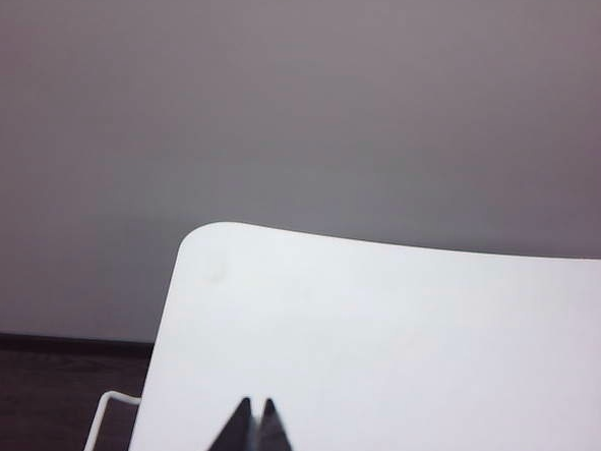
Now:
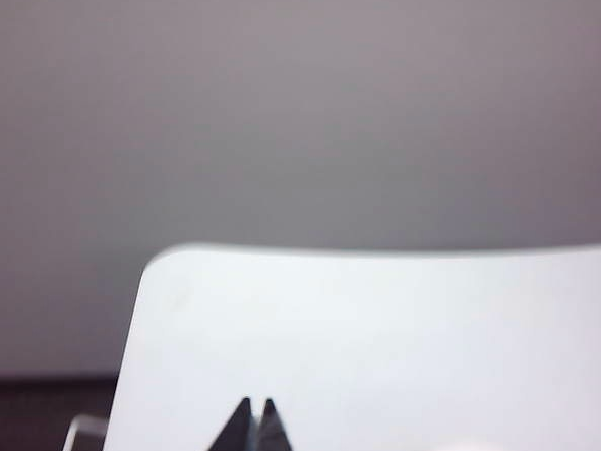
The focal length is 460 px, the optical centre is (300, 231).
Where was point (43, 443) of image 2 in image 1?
[62, 397]
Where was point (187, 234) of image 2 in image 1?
[220, 206]
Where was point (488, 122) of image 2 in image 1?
[542, 118]
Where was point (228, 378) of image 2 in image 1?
[266, 356]
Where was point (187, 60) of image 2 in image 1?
[238, 28]
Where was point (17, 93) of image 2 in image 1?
[66, 48]
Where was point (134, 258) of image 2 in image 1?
[166, 225]
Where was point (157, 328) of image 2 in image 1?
[196, 298]
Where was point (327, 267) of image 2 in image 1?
[369, 253]
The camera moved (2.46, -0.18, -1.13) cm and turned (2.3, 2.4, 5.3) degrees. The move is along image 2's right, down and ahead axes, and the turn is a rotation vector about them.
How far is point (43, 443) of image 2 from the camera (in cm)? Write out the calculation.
In image 1: (62, 397)
Lens distortion: small
With the camera's turn undone = (62, 397) rotated by (-2.3, -2.4, -5.3) degrees = (51, 445)
Parallax in x = 51 - 43 = 8 px, too small to triangulate
Estimated depth ≈ 100.1 cm
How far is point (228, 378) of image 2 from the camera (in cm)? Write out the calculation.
In image 1: (266, 356)
Lens distortion: small
With the camera's turn undone = (266, 356) rotated by (-2.3, -2.4, -5.3) degrees = (259, 380)
Parallax in x = 259 - 228 = 31 px
Pixels from centre = 259 - 300 = -41 px
Depth = (focal length × move right - pixels from centre × move ahead) / parallax = (460 × 2.46 - (-41) × (-1.13)) / 31 = (1131.6 - 46.33) / 31 = 1085.27 / 31 = 35.0 cm
